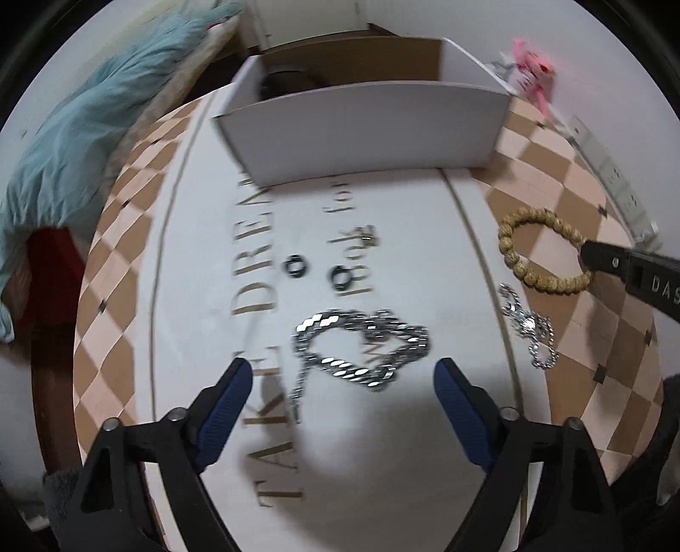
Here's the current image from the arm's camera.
the depth at the white open cardboard box at pixel (366,128)? Answer in cm. Answer: 13.4cm from the camera.
Which one is less deep in the scene, the point at (388,344) or the checked mat at pixel (140,178)? Answer: That would be the point at (388,344).
How far from the camera would you say the point at (260,182) is? Answer in cm. Answer: Roughly 17.2cm.
Find the distance between the point at (219,184) and the camera. Answer in cm. Answer: Somewhere near 18.8cm.
The point at (219,184) from the white open cardboard box at pixel (366,128), distance? Answer in cm. Answer: roughly 12.9cm
